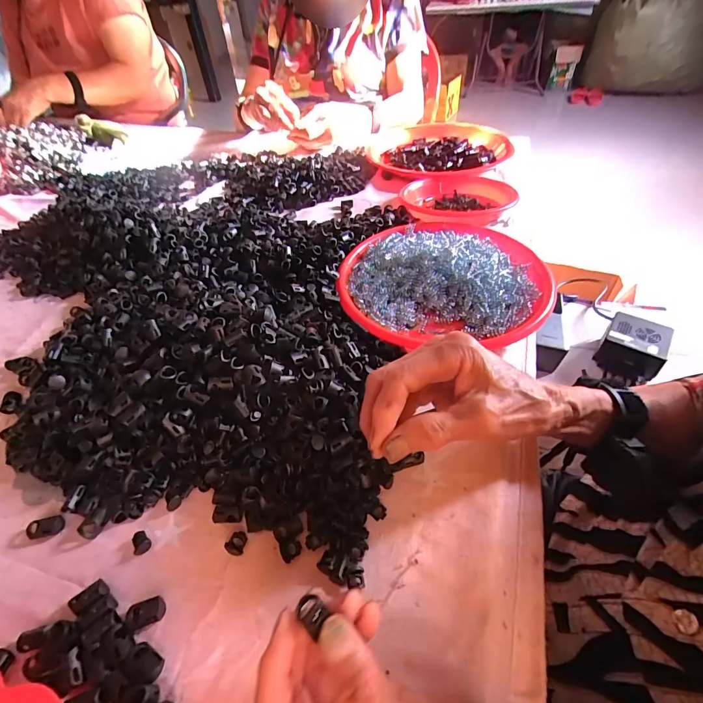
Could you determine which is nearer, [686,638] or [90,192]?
[686,638]

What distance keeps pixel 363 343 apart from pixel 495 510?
0.178 metres

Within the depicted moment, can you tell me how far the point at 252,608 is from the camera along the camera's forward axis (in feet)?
0.764

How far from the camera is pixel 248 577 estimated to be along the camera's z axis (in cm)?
24.5

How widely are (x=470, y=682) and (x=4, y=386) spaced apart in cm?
46.5

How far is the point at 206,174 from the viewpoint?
0.700 metres

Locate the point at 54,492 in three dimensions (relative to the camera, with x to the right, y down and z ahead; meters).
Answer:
(-0.234, 0.111, 0.293)

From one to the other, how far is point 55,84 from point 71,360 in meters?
0.998

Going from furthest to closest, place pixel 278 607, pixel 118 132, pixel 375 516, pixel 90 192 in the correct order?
1. pixel 118 132
2. pixel 90 192
3. pixel 375 516
4. pixel 278 607

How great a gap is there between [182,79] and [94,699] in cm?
156.0

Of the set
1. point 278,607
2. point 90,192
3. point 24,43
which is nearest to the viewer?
point 278,607

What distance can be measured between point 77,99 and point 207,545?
122.3 cm

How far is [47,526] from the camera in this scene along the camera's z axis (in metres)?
0.269

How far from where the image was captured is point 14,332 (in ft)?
1.410

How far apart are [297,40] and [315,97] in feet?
0.434

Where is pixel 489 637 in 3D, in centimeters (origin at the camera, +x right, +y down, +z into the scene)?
(8.0, 16.6, 21.6)

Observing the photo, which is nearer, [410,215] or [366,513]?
[366,513]

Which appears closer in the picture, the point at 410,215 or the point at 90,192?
the point at 410,215

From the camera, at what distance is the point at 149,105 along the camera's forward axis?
3.631ft

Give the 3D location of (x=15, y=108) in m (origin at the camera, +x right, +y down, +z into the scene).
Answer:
(-0.805, -0.582, 0.892)

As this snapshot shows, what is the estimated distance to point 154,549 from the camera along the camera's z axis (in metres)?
0.262

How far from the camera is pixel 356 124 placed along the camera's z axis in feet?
2.603

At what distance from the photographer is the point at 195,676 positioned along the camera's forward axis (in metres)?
0.212
